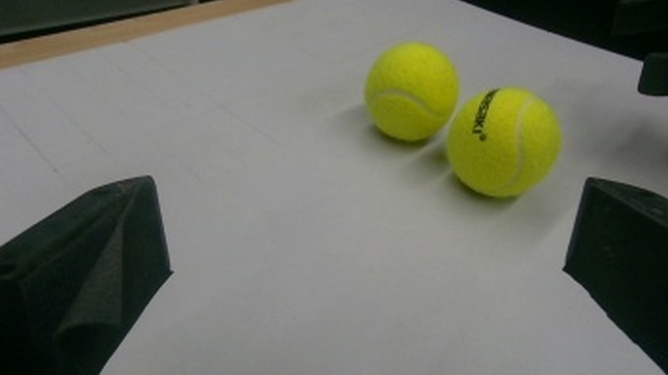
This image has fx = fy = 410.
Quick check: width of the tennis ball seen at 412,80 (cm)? 6.2 cm
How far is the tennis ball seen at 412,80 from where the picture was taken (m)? 0.258 m
